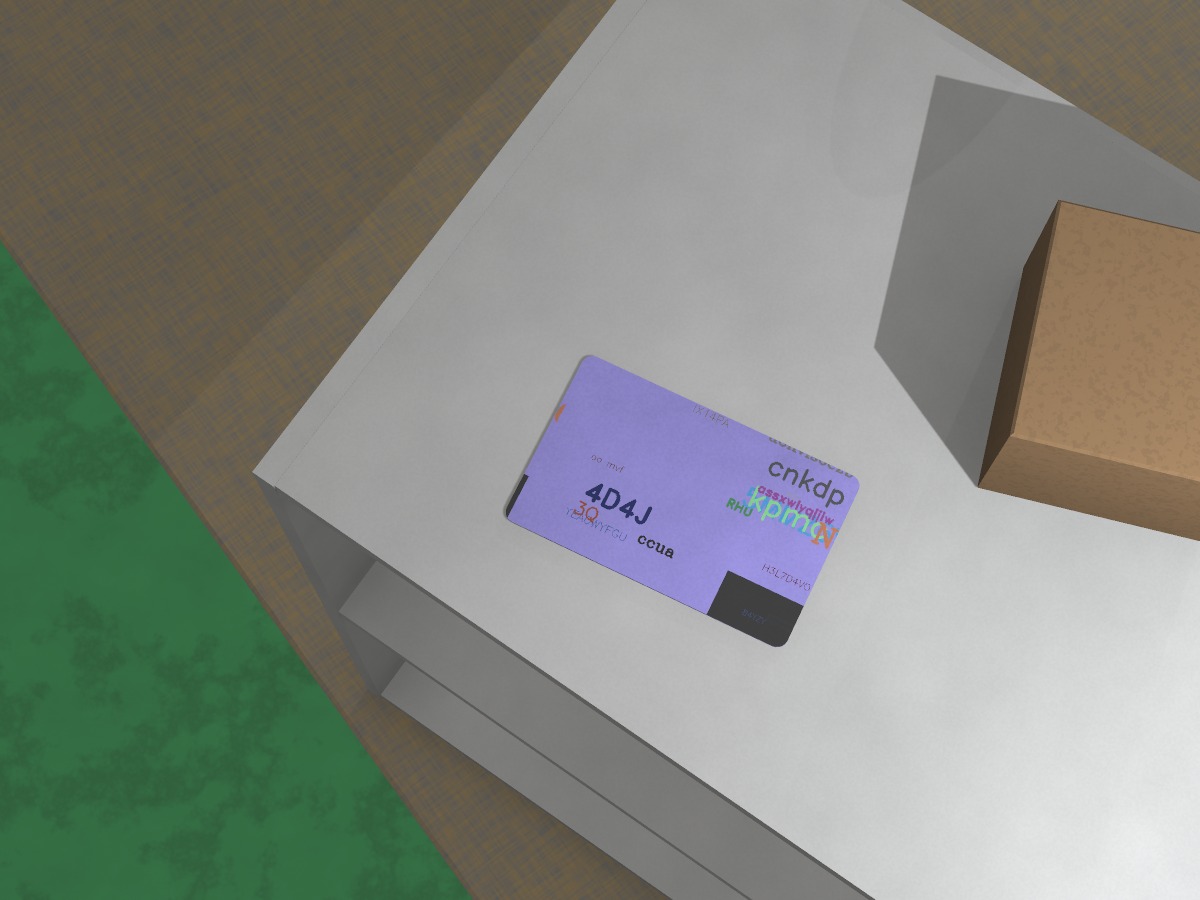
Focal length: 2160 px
Given the card located at column 683, row 500 and the spot at pixel column 588, row 10, return the one farther from the camera. Answer in JSON.

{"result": "spot at pixel column 588, row 10"}

I want to know how far the spot at pixel column 1100, row 575 is from the camera. (Unit: inches) Answer in JSON.

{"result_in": 24}

Which of the spot at pixel column 385, row 791 and the spot at pixel column 961, row 783 is at the greater distance from the camera? Answer in JSON.

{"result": "spot at pixel column 385, row 791"}

Next: the spot at pixel column 262, row 529 or the spot at pixel column 530, row 267, which is closer to the camera? Answer in JSON.

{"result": "spot at pixel column 530, row 267"}

